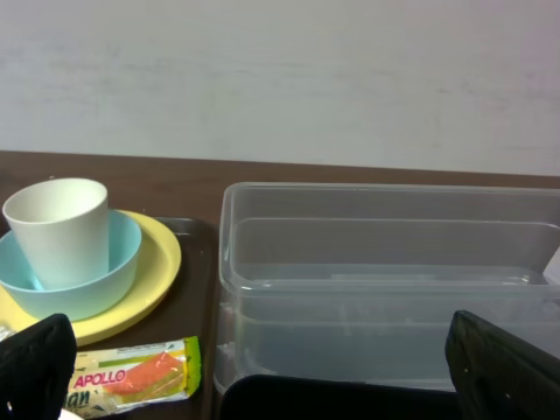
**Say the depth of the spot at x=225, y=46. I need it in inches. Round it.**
~21 inches

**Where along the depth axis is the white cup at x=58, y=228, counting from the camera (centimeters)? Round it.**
~27 centimeters

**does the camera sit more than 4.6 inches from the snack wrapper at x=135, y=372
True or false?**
True

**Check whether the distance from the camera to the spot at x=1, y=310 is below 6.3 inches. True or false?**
False

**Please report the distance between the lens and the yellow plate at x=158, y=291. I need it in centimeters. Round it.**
~32 centimeters

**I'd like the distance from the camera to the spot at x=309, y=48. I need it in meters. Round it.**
~0.53 meters

